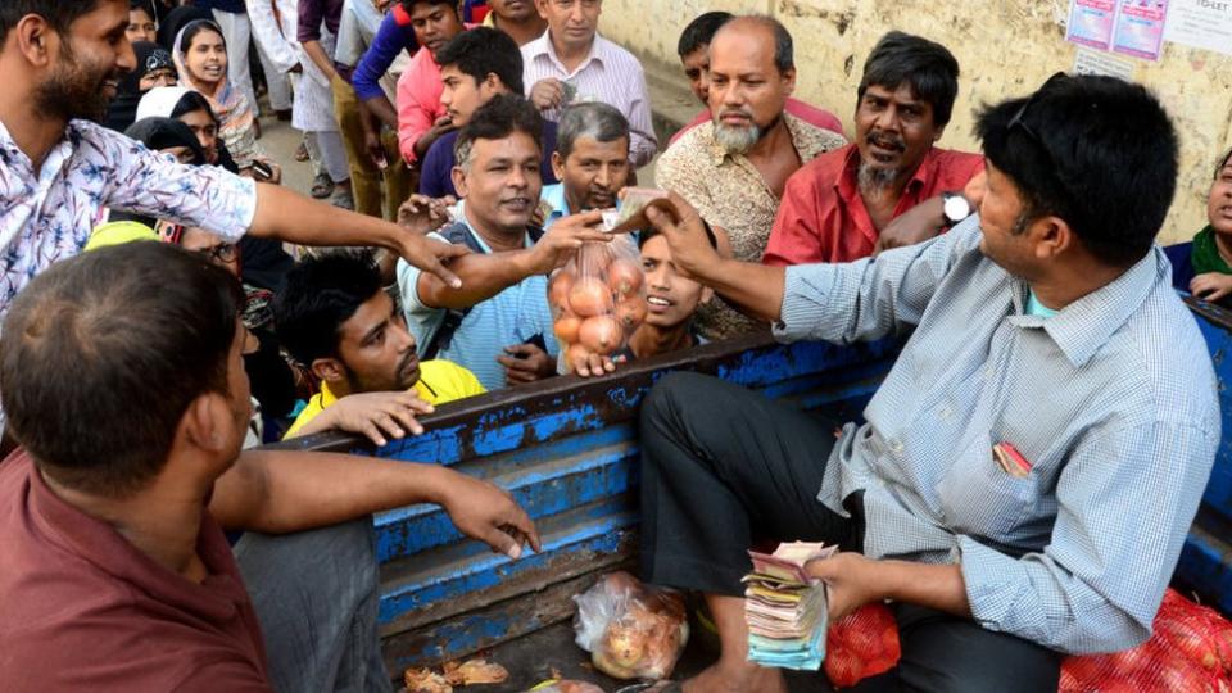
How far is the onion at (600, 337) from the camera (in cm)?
261.1
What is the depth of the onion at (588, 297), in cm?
268.8
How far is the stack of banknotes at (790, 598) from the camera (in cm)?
195.7
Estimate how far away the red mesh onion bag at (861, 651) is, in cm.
232.4
